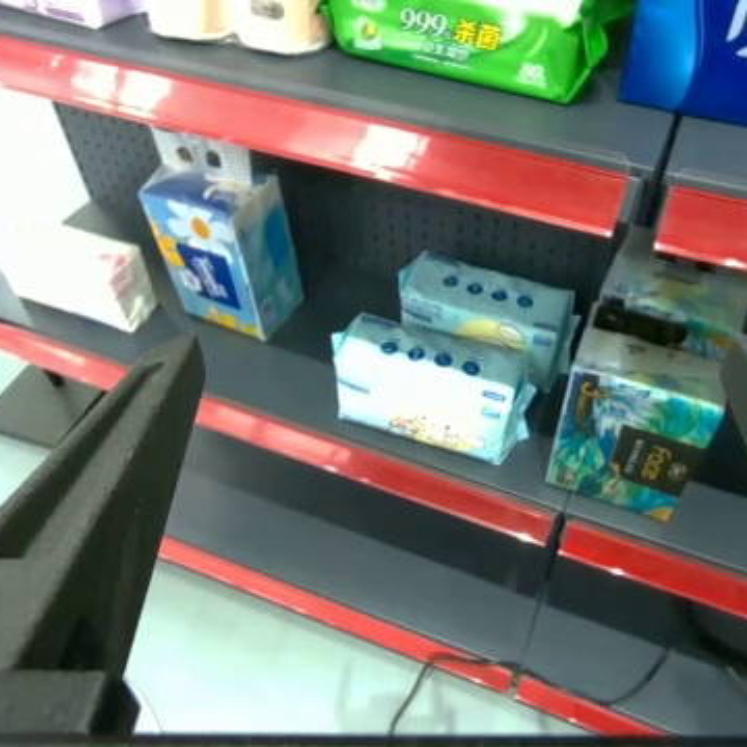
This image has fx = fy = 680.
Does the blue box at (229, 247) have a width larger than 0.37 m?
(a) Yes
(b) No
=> b
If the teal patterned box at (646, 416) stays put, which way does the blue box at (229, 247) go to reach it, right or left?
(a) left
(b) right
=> b
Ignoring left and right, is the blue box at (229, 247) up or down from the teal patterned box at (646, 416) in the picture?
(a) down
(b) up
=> b
